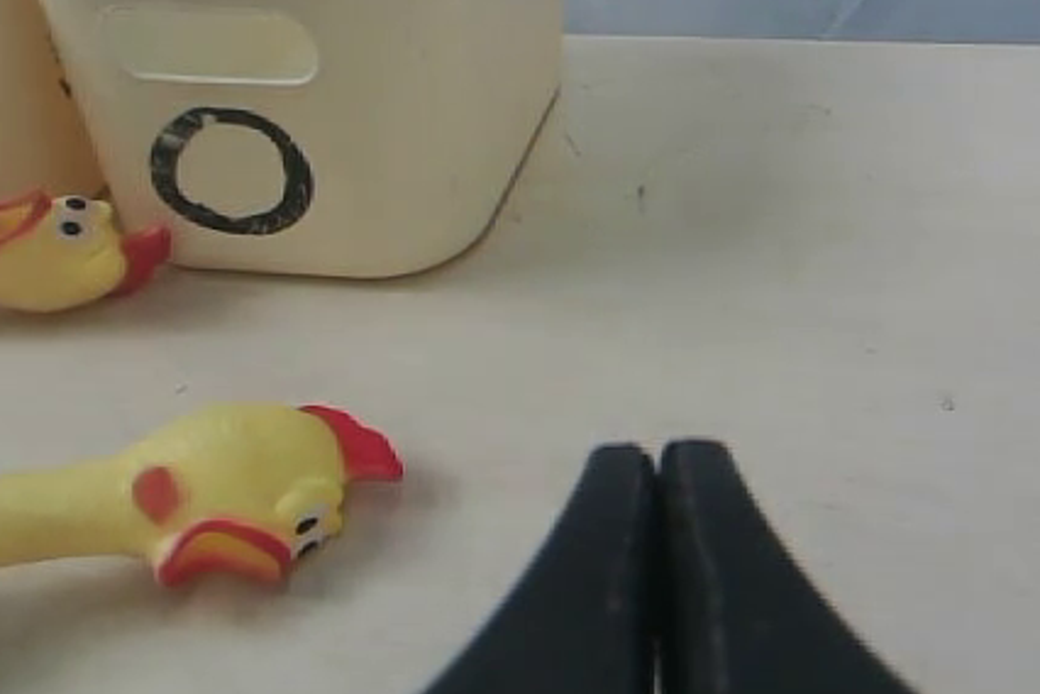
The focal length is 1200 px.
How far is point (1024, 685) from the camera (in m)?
0.321
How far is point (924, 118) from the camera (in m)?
0.602
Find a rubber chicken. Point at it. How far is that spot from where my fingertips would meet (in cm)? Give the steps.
Where the fingertips would meet: at (653, 527), depth ≈ 12.0 cm
Rubber chicken: at (35, 252), depth ≈ 44.7 cm
Ahead = object depth − fingertip depth = 44.7 − 12.0 = 32.7 cm
Right of the fingertips ≈ -22.9 cm
Down from the fingertips ≈ -1.5 cm
Total distance = √(ahead² + right² + down²) = √(32.7² + (-22.9)² + (-1.5)²) = 39.9 cm
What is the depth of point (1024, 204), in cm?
53.0
